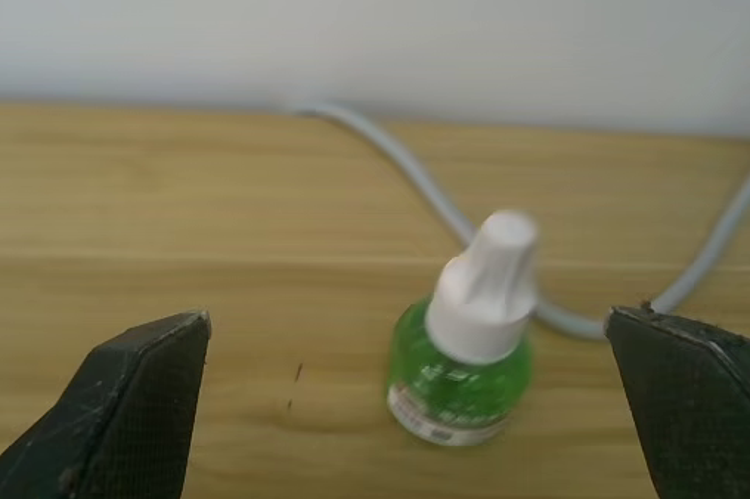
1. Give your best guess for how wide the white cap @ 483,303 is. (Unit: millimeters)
About 23 millimeters, judging by the image.
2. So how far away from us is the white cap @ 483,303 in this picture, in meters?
It's roughly 0.137 meters from the lens.
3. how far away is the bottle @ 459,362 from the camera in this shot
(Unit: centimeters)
Somewhere near 15.1 centimeters.
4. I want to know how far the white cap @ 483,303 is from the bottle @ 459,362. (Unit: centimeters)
Somewhere around 2.2 centimeters.
